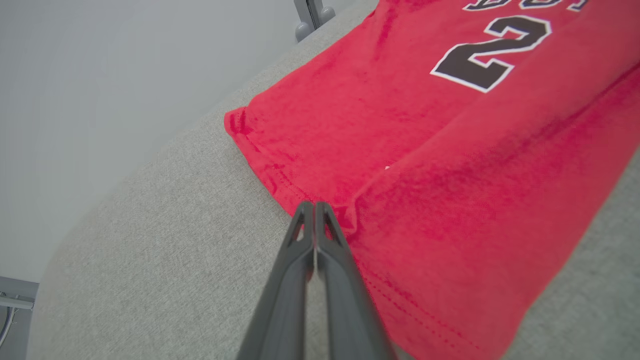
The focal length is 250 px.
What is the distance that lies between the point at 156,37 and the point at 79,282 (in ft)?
1.451

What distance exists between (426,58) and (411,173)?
11.2 cm

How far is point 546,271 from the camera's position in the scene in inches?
4.12

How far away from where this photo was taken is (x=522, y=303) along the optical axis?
0.102 metres

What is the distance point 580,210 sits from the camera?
0.109 metres

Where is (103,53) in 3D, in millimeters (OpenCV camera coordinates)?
(-382, -245, 412)

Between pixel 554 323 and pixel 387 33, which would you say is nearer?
pixel 554 323

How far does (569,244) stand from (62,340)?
349mm

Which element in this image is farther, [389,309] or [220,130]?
[220,130]

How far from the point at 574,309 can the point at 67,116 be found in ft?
2.290

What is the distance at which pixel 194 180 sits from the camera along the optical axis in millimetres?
215

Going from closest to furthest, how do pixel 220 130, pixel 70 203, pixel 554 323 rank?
pixel 554 323, pixel 220 130, pixel 70 203

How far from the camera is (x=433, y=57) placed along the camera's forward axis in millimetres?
183

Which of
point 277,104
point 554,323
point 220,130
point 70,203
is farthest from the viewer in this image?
point 70,203

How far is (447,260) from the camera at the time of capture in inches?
4.52

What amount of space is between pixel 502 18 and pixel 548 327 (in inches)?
8.20

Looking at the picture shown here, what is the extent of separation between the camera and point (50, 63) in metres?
0.379

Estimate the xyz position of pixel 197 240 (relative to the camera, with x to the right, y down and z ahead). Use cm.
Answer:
(-8.9, 3.5, 17.8)

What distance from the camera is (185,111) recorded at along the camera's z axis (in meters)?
0.550

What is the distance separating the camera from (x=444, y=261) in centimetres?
11.5

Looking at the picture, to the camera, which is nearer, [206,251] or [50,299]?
[206,251]

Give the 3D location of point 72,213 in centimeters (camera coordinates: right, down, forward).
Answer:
(-57.6, 4.8, 54.6)

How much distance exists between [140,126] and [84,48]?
6.44 inches
